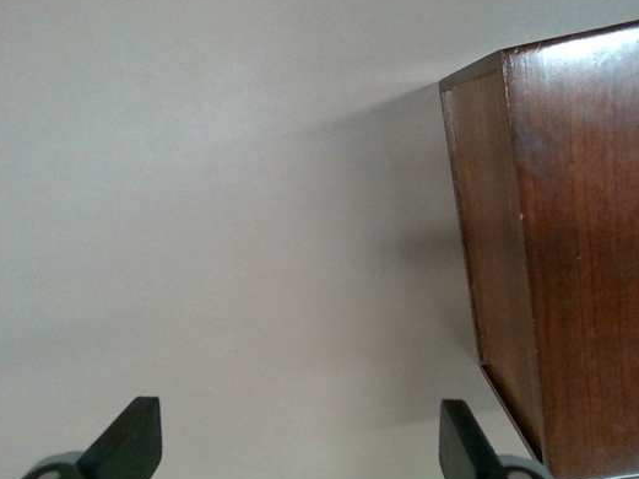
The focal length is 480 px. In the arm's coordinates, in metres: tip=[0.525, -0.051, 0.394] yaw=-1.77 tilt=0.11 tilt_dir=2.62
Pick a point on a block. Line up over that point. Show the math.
Block: at (584, 135)
Where the gripper would land: (333, 231)
Gap right in the image ~ 0.178 m
Gap up in the image ~ 0.100 m
Image right, in the arm's axes = (cos(yaw), sin(yaw)) = (cos(-1.77), sin(-1.77)) = (-0.198, -0.980)
Image up, in the arm's axes = (-sin(yaw), cos(yaw)) = (0.980, -0.198)
Move = gap right * image right + gap up * image up = 0.178 * (-0.198, -0.980) + 0.100 * (0.980, -0.198) = (0.063, -0.194) m
Goal = tip + move = (0.525, -0.051) + (0.063, -0.194) = (0.588, -0.245) m
Distance to move = sqrt(0.063**2 + (-0.194)**2) = 0.204 m
Lined up before the move (within 0.02 m)? 0.204 >= 0.02, so no
